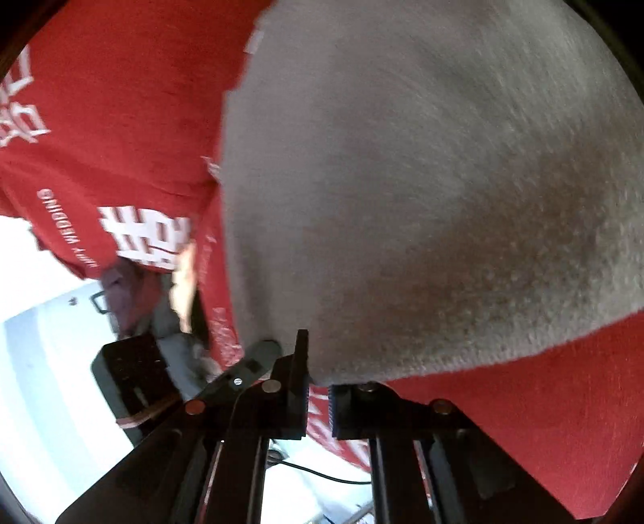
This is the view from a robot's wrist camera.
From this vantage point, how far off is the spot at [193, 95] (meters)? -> 0.200 m
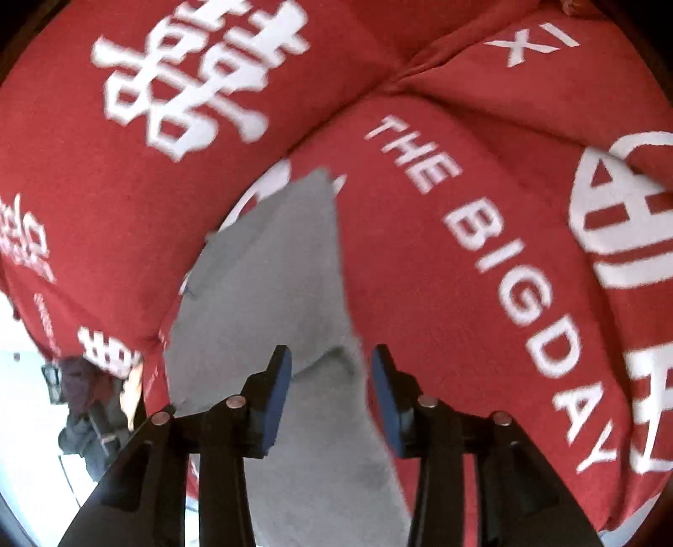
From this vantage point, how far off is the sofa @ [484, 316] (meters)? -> 0.132 m
